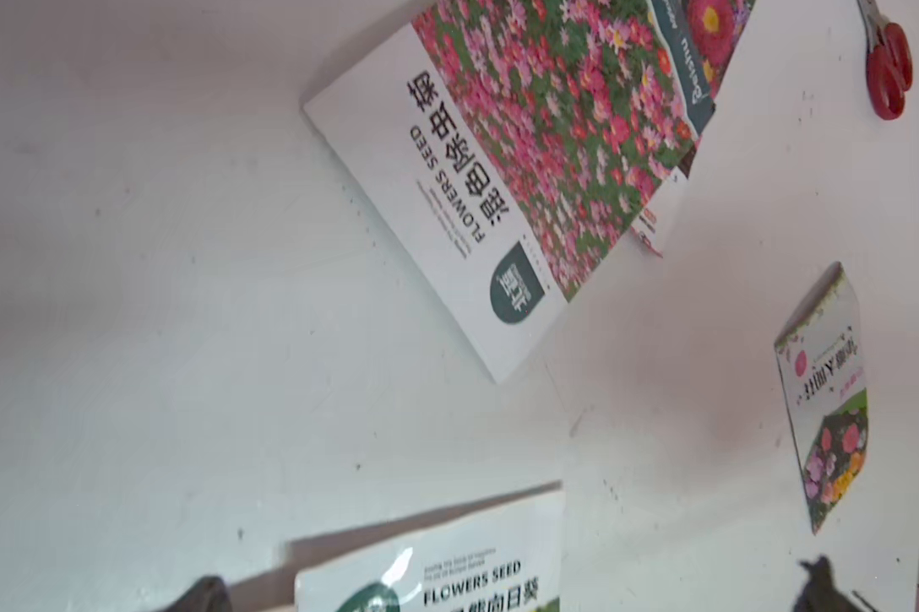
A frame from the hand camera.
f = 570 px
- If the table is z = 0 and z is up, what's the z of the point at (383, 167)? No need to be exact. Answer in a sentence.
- The point at (383, 167) is 0 cm above the table.
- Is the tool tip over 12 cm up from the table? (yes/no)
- No.
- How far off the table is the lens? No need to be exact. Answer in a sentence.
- The lens's height over the table is 16 cm.
